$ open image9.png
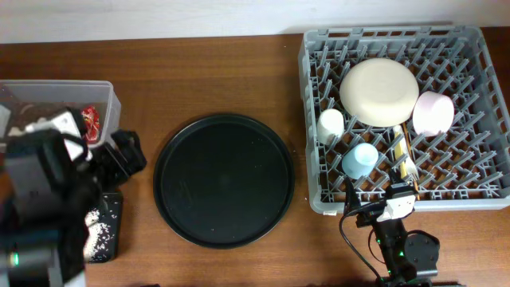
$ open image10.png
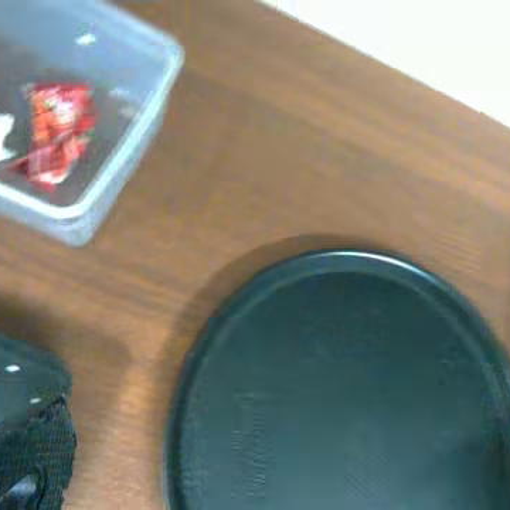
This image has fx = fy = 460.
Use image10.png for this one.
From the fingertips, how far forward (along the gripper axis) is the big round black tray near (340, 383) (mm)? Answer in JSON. {"result_mm": 269}
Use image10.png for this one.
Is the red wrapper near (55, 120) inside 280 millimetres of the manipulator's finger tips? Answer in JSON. {"result": false}
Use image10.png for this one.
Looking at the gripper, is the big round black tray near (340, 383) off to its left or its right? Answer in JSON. {"result": "right"}
